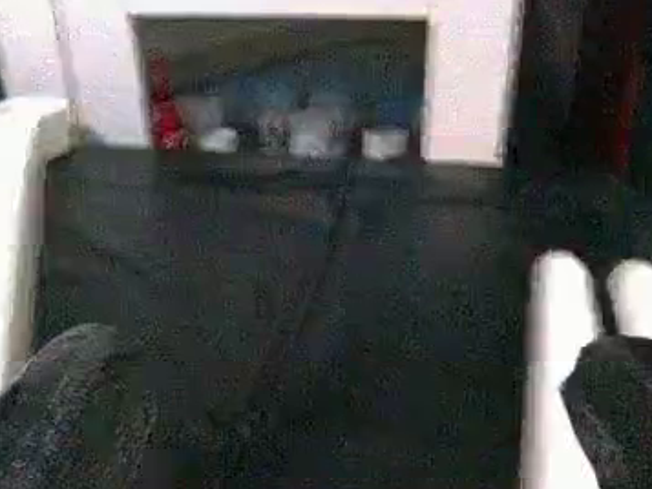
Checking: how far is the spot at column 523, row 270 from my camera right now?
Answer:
roughly 38.6 centimeters
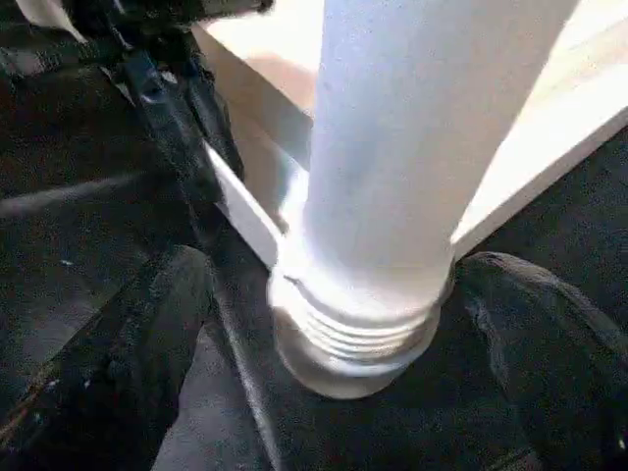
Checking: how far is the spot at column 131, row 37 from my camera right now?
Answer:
roughly 17.1 centimeters
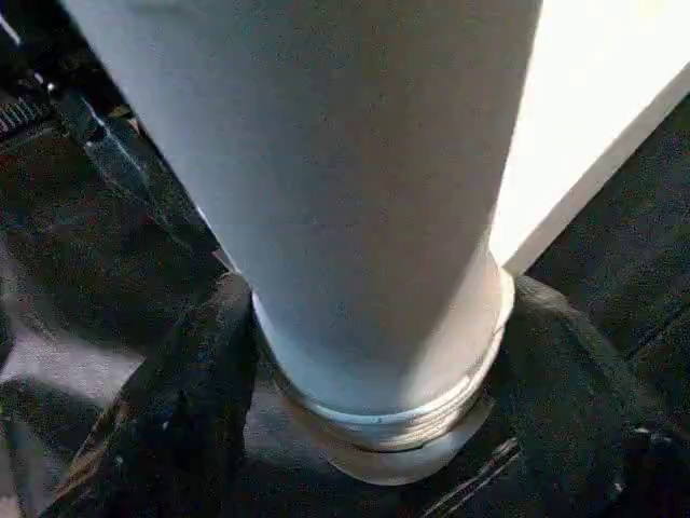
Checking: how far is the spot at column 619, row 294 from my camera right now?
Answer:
roughly 13.3 centimeters
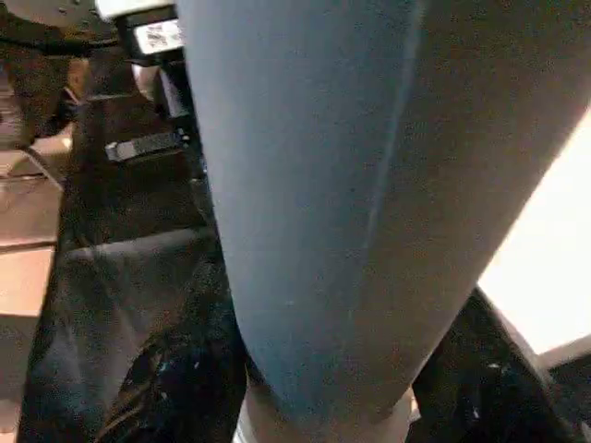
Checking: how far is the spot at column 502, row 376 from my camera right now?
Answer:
roughly 6.4 centimeters
